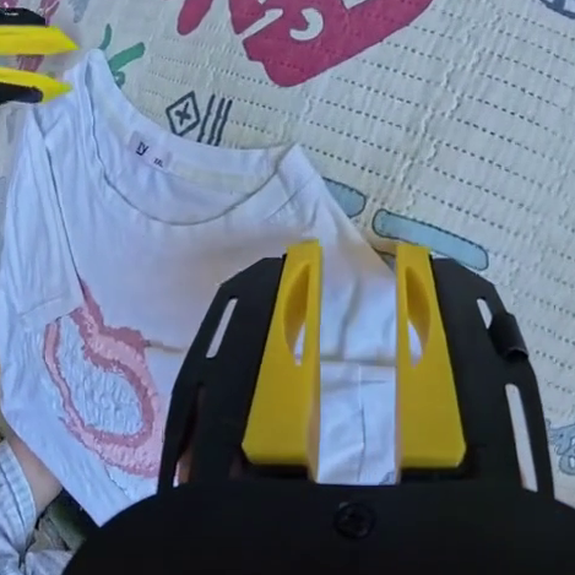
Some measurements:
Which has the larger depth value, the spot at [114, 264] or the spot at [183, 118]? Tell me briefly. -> My answer is the spot at [114, 264].
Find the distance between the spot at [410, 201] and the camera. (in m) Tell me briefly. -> Depth: 0.159 m.
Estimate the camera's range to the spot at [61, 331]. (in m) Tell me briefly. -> It's 0.351 m away.
